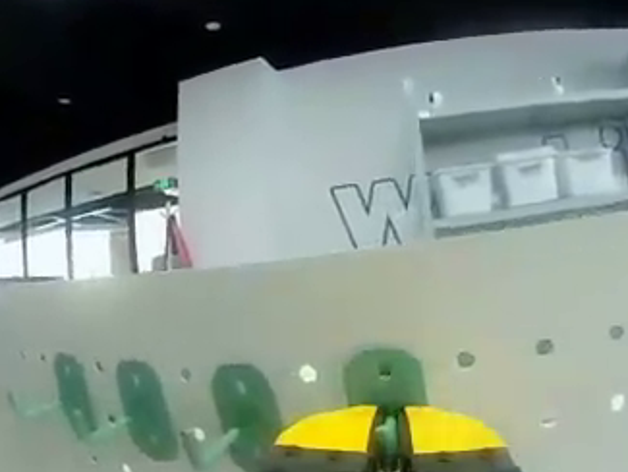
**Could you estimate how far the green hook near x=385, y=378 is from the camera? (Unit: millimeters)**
approximately 125 mm

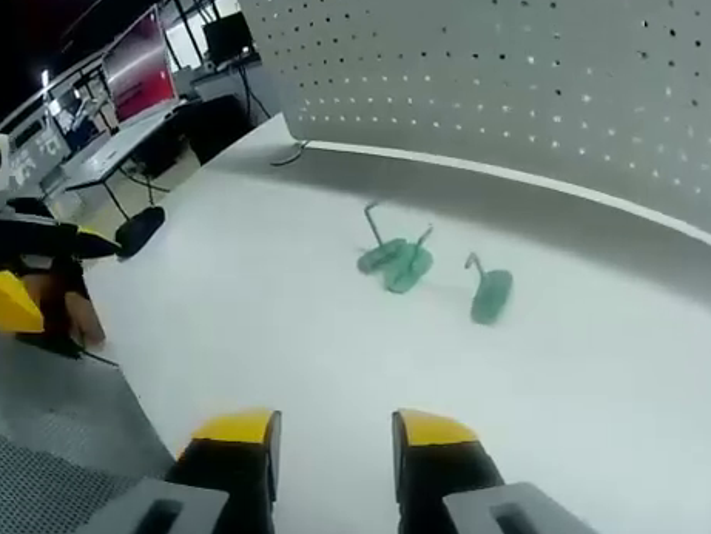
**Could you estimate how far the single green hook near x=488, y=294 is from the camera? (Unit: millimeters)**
approximately 216 mm

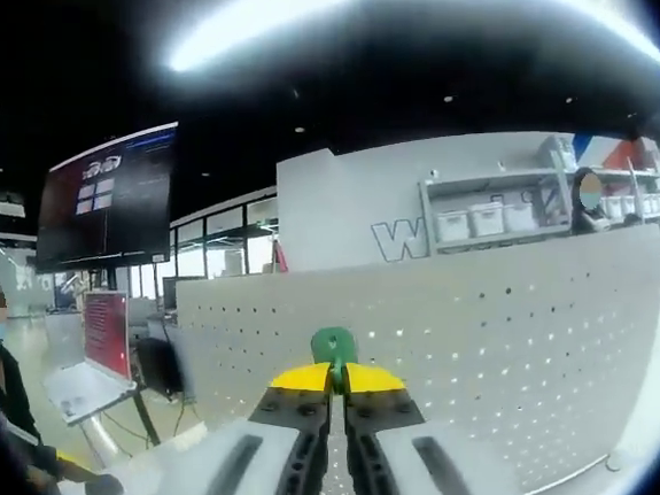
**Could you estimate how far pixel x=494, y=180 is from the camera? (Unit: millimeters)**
approximately 1873 mm

